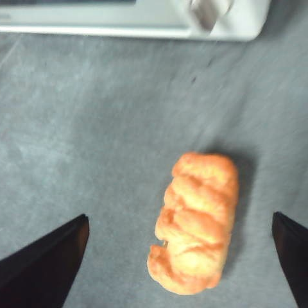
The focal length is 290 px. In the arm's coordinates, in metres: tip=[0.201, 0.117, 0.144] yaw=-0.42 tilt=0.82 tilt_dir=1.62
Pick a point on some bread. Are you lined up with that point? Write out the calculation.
Bread: at (196, 221)
Going straight down, the gripper lands at: (248, 238)
Error right in the image: about -0.026 m
Error up in the image: about 0.009 m
Image right, in the arm's axes = (cos(yaw), sin(yaw)) = (cos(-0.42), sin(-0.42)) = (0.913, -0.408)
Image up, in the arm's axes = (-sin(yaw), cos(yaw)) = (0.408, 0.913)
Move = error right * image right + error up * image up = -0.026 * (0.913, -0.408) + 0.009 * (0.408, 0.913) = (-0.020, 0.019) m
Target = tip + move = (0.201, 0.117) + (-0.020, 0.019) = (0.181, 0.136) m
Distance to move = sqrt((-0.020)^2 + 0.019^2) = 0.028 m
Lined up (within 0.02 m)? 0.028 >= 0.02, so no
